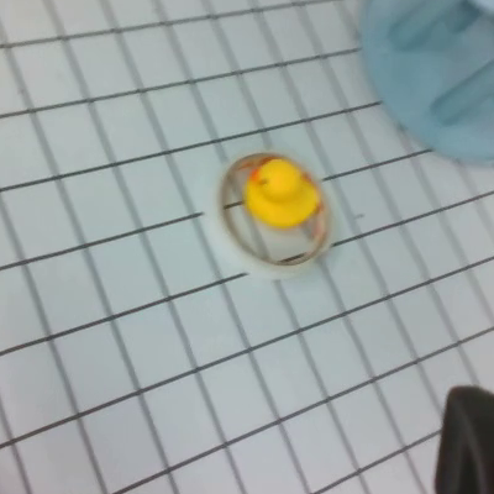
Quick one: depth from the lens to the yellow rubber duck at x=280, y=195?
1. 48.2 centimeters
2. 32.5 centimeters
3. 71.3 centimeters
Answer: 1
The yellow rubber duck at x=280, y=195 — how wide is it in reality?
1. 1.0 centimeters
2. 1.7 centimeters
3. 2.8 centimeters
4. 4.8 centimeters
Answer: 4
